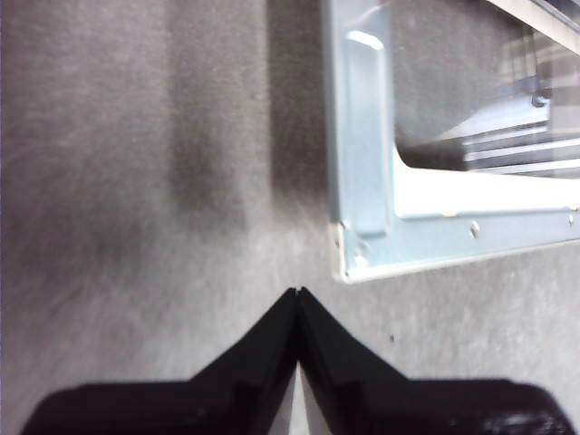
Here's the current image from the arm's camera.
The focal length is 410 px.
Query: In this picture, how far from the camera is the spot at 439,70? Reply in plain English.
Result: The depth is 25.4 cm.
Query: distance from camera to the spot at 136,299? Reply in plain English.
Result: Approximately 14.1 cm.
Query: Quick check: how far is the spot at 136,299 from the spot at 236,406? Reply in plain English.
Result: The distance is about 9.7 cm.
